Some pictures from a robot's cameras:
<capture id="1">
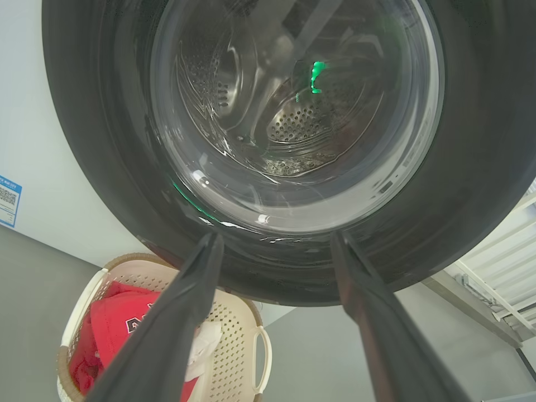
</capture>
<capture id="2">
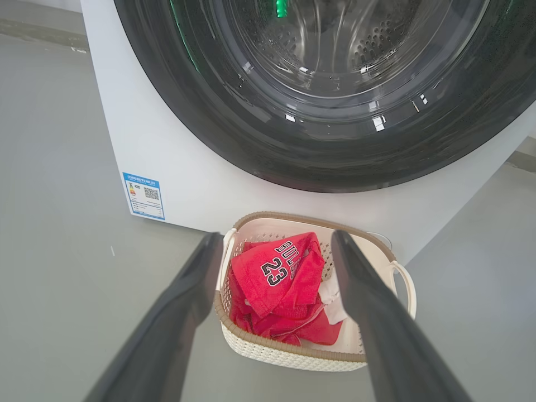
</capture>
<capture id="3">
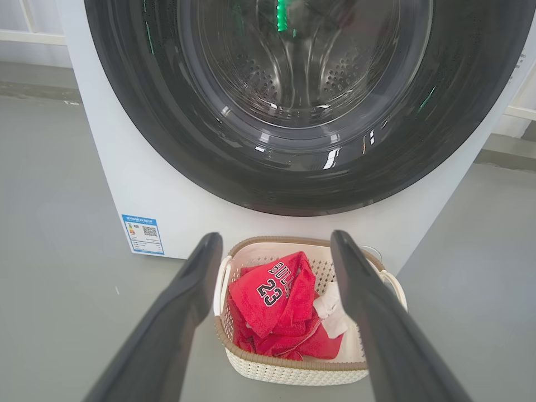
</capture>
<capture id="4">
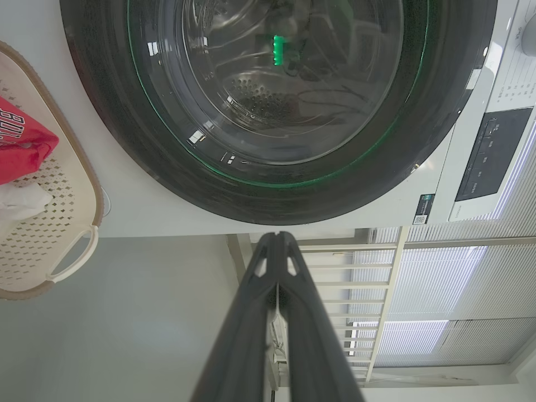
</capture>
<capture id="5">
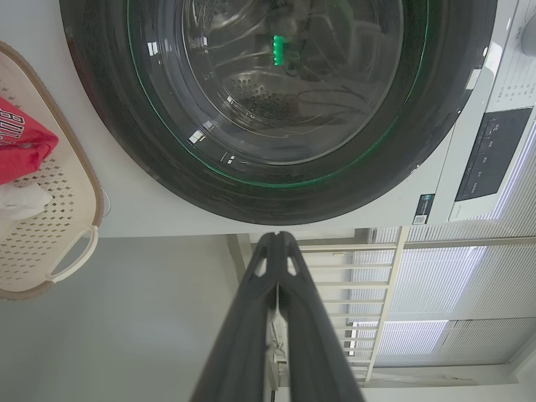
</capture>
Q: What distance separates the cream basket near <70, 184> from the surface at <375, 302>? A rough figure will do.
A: Estimated: 184 centimetres.
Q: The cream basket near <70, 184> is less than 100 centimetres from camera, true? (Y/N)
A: Y
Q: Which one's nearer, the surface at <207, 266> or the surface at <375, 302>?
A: The surface at <207, 266> is closer.
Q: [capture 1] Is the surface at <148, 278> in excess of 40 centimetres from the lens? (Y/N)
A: Y
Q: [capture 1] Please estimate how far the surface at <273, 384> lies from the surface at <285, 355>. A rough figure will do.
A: It's about 9 centimetres.
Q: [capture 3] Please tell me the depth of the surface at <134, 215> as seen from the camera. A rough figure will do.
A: Estimated at 56 centimetres.
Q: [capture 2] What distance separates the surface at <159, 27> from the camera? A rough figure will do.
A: The surface at <159, 27> sits about 31 centimetres away.
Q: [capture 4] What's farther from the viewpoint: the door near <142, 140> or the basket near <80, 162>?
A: The basket lies farther out.
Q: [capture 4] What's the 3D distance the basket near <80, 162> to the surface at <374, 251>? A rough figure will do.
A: 162 centimetres
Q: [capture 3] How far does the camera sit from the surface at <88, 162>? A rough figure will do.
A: Looks like 91 centimetres.
